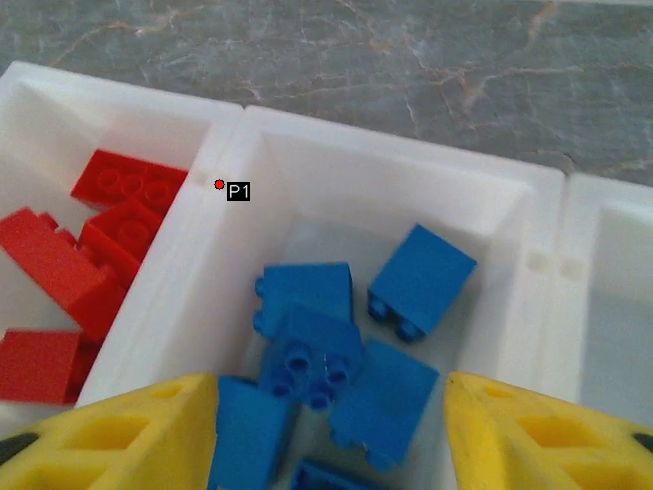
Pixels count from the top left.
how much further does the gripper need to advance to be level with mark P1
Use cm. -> 7 centimetres.
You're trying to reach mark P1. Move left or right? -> Left.
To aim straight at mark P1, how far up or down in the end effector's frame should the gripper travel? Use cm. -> Up by 3 centimetres.
